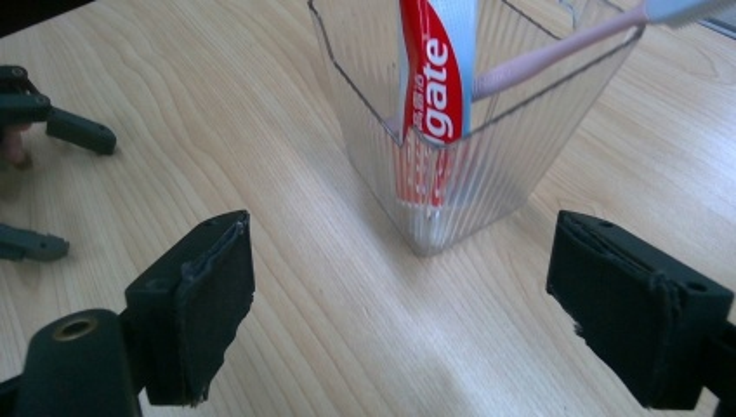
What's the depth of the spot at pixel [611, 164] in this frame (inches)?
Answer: 9.5 inches
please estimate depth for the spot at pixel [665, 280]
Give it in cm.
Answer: 6.4 centimetres
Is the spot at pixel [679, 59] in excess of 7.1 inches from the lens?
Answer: yes
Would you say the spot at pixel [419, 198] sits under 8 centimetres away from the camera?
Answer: no
